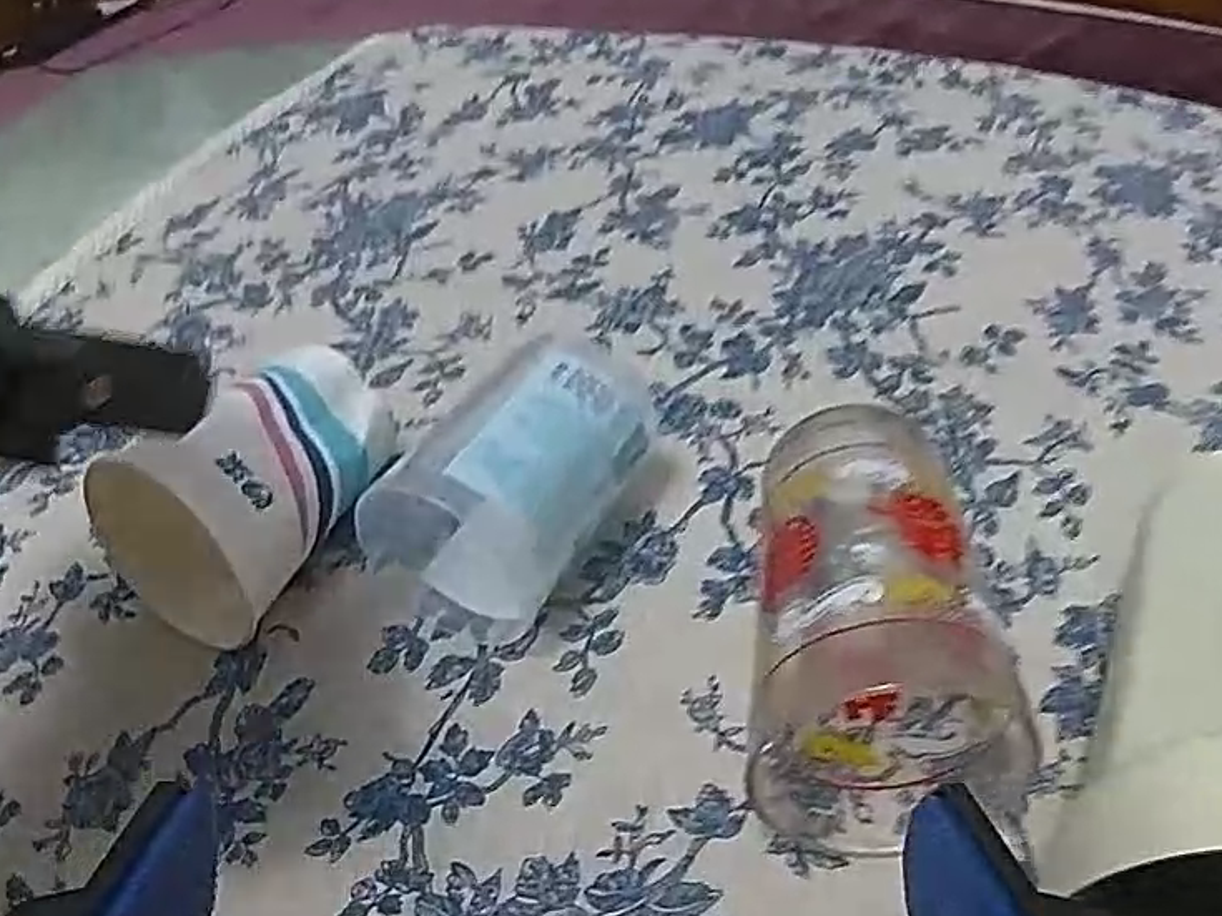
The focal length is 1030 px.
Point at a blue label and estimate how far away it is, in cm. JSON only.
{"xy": [509, 494], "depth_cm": 26.7}
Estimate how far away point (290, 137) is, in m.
0.605
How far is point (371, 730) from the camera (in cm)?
28.0
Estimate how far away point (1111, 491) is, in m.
0.302
